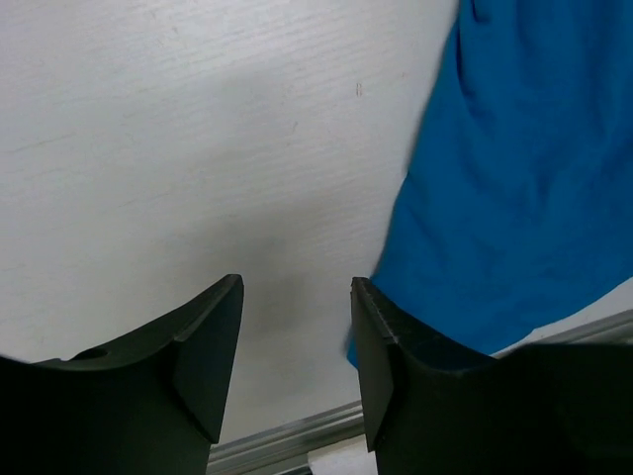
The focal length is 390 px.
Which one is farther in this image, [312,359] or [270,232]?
[312,359]

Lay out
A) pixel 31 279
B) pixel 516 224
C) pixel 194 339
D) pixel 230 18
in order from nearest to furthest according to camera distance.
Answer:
pixel 194 339 → pixel 230 18 → pixel 31 279 → pixel 516 224

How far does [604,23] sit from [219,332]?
25.6 centimetres

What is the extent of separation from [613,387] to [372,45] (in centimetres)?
20.4

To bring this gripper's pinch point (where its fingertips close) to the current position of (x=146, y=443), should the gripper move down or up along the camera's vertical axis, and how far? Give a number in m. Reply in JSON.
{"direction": "down", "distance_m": 0.020}

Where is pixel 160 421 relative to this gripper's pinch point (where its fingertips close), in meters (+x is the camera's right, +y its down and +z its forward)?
(-0.023, 0.017, -0.076)

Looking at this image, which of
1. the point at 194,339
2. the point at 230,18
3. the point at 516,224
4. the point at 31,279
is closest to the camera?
the point at 194,339

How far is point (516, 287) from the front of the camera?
0.262 m

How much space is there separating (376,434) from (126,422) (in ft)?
0.199

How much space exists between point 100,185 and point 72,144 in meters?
0.023

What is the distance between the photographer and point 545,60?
212mm

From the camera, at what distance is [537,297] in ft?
0.877

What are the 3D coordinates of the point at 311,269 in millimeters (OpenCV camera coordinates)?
(1, 17, 238)

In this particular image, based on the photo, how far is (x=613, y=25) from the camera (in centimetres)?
21.1

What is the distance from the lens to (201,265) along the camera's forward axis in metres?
0.227

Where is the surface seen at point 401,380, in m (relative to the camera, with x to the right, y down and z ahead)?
(0.016, 0.025, 0.069)

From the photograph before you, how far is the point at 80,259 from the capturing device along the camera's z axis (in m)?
0.215

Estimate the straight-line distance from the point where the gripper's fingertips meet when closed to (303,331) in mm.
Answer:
110

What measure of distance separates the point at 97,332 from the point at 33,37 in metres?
0.158

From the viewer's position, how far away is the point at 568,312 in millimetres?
274

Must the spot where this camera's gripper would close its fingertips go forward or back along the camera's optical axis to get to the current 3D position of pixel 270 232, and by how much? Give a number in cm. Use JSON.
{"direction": "forward", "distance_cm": 7.7}

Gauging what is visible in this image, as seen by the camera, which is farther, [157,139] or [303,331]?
[303,331]

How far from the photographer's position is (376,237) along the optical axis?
237 millimetres

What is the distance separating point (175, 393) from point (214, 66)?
0.165 m

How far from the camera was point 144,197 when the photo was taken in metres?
0.210

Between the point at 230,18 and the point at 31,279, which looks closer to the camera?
the point at 230,18

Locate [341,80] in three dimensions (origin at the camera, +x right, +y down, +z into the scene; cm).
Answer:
(1.7, -8.5, 20.4)
